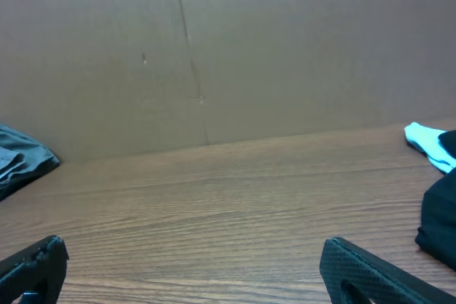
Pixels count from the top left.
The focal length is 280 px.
**Question:** What's the spacing between the jaw tips and the black cloth near (441, 240) in inches? Just the number.
**Answer:** 12.2

